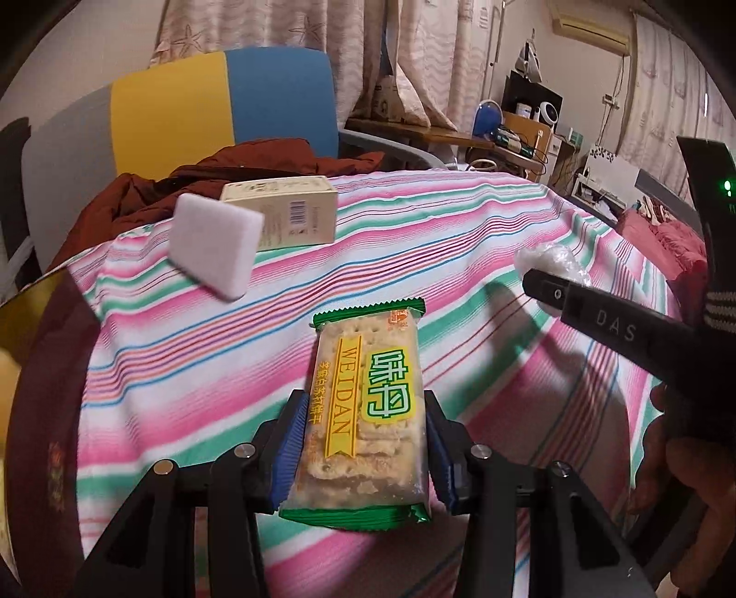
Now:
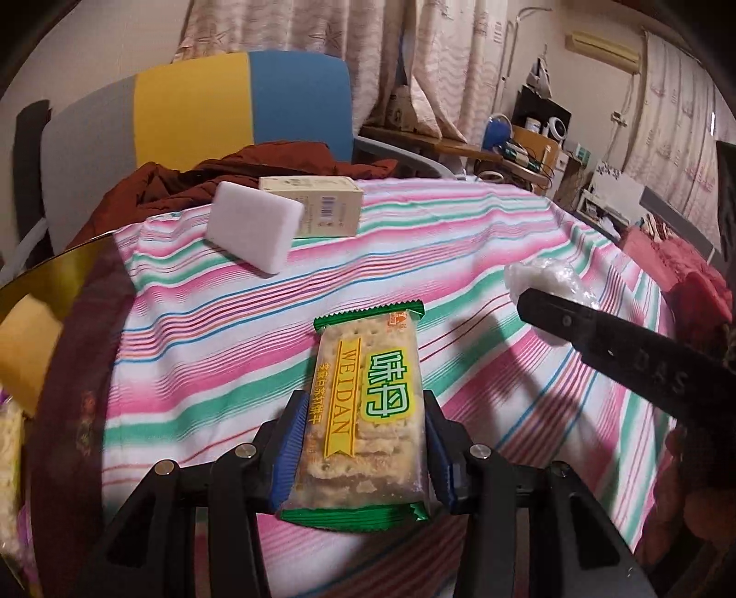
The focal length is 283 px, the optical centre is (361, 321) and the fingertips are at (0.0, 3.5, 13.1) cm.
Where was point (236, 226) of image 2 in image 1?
[195, 244]
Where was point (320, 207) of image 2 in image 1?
[290, 213]
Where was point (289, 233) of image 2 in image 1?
[249, 250]
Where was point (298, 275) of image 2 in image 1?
[265, 296]
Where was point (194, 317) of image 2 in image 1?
[153, 351]
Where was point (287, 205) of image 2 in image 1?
[245, 217]
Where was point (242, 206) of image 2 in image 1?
[199, 221]
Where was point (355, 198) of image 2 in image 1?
[330, 200]
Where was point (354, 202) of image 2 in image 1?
[328, 204]
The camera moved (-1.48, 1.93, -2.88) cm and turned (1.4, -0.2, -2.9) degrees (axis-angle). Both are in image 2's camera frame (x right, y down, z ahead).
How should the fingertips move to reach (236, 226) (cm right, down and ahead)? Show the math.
Same point in image 1: (195, 244)
Lens distortion: too large to triangulate
Estimated depth ~ 20.5 cm
Right of the camera ~ -10.2 cm
Down from the camera ~ -7.8 cm
From the fingertips = (right, down, depth) - fingertips = (-10.2, -7.8, 20.5) - (0.0, 3.5, 13.1) = (-10.2, -11.3, 7.4) cm
Between the fingers? no
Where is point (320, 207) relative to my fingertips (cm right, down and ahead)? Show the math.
Same point in image 1: (290, 213)
Lens distortion: too large to triangulate
Estimated depth ~ 23.8 cm
Right of the camera ~ -3.7 cm
Down from the camera ~ -10.3 cm
From the fingertips = (right, down, depth) - fingertips = (-3.7, -10.3, 23.8) - (0.0, 3.5, 13.1) = (-3.7, -13.8, 10.7) cm
Between the fingers? no
